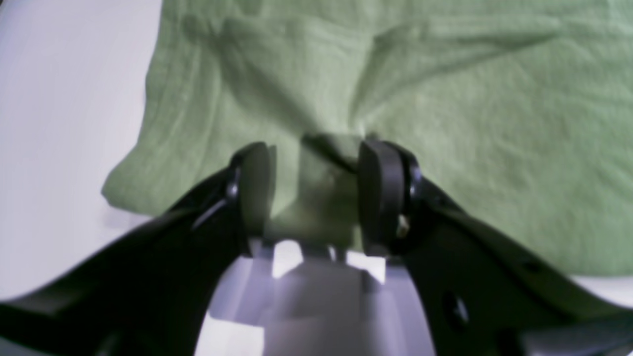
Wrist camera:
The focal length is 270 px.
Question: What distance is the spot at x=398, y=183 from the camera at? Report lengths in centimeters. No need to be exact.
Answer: 8 cm

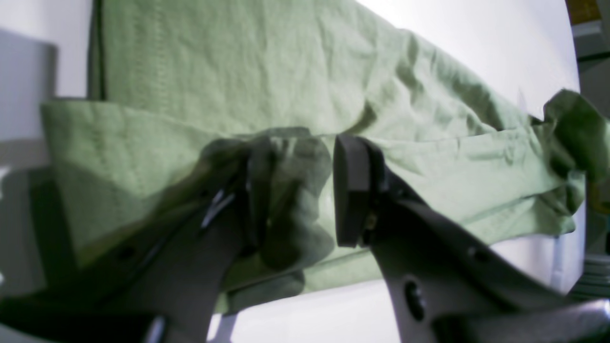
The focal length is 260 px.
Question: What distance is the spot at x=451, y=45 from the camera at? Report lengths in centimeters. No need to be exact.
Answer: 28 cm

